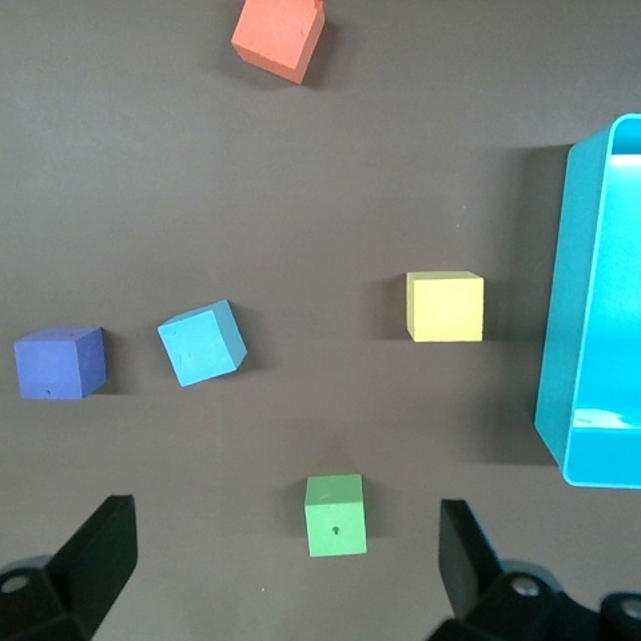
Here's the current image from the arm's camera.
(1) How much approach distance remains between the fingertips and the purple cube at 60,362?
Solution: 34.0 cm
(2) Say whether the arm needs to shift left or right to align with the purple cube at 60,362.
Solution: Left
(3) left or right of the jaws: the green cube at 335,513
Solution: Right
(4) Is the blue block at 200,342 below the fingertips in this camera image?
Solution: No
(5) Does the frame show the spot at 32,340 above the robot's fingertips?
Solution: Yes
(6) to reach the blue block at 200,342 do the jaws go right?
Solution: No
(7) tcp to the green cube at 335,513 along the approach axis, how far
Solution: 34.8 cm
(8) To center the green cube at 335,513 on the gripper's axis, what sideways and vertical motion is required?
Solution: 2.4 cm right, then 17.8 cm down
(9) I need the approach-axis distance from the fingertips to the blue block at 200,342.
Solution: 33.3 cm
